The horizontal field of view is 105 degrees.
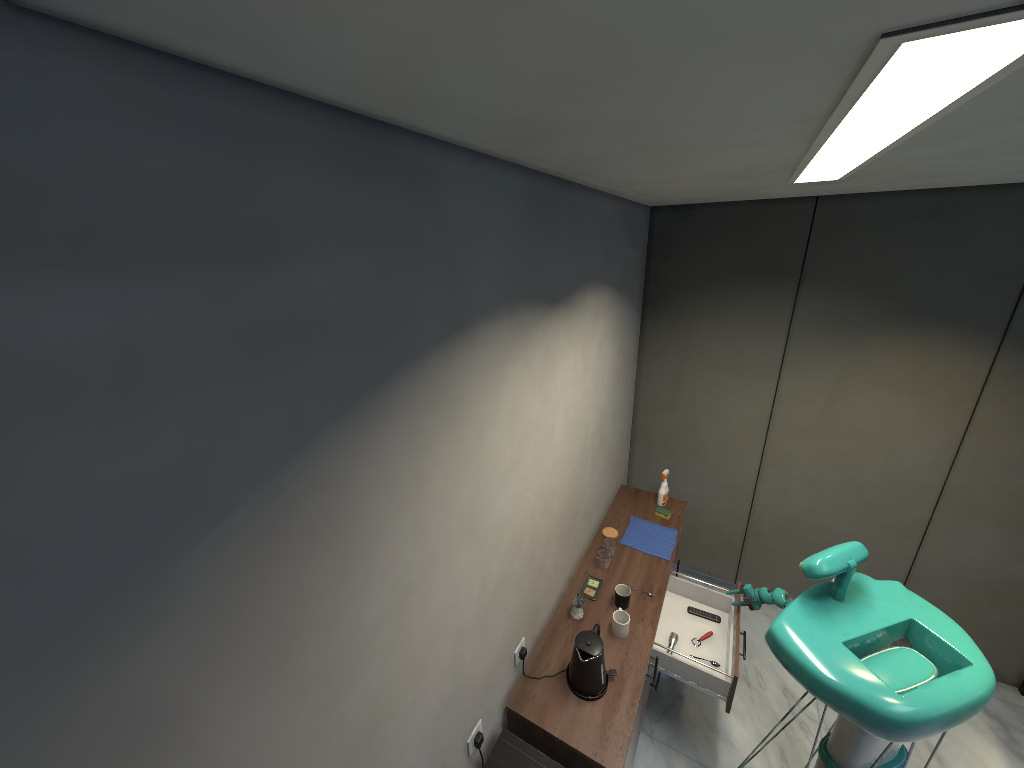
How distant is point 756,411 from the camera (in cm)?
267.0

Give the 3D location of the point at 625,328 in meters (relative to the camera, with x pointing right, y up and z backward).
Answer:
(0.723, 0.354, -2.513)

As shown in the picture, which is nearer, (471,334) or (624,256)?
(471,334)

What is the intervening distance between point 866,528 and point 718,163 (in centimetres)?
269.1

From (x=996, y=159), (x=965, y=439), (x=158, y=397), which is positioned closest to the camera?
(x=158, y=397)

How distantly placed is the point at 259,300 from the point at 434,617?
94.3cm

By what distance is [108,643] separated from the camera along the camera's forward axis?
0.482 meters

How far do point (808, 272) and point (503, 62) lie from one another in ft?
8.307

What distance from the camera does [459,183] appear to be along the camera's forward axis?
3.023 feet

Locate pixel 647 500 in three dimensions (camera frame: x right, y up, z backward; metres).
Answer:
(0.994, -0.855, -2.893)

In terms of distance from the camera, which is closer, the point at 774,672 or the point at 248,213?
the point at 248,213

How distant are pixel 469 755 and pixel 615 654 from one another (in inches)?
29.78

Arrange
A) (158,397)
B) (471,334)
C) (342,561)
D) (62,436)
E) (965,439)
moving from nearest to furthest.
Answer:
(62,436) → (158,397) → (342,561) → (471,334) → (965,439)

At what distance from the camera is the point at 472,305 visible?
103.7 centimetres

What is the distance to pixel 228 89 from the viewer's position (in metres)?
0.506

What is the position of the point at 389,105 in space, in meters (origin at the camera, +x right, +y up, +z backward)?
(-0.198, 0.449, -0.636)

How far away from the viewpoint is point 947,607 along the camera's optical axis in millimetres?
2469

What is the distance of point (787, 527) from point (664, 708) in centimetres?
145.9

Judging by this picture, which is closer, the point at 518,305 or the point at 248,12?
the point at 248,12

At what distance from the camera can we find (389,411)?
834 mm

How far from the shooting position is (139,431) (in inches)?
18.84

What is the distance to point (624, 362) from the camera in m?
2.625

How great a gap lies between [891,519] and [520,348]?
2.800m
